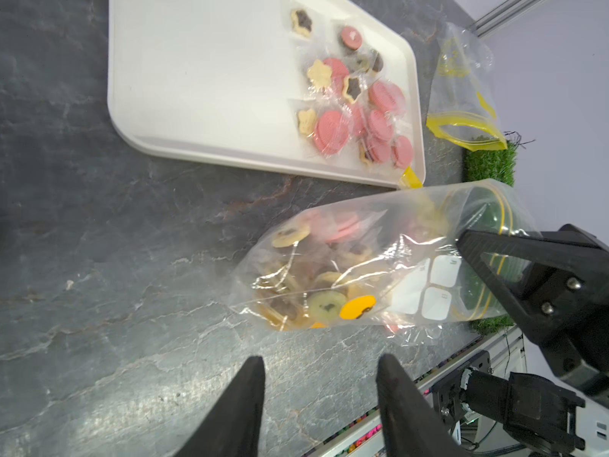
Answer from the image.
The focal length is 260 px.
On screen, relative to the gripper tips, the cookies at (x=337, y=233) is higher.
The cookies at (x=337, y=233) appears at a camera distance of 17 cm.
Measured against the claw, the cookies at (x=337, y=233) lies right.
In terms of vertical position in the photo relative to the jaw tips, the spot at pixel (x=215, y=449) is further down.
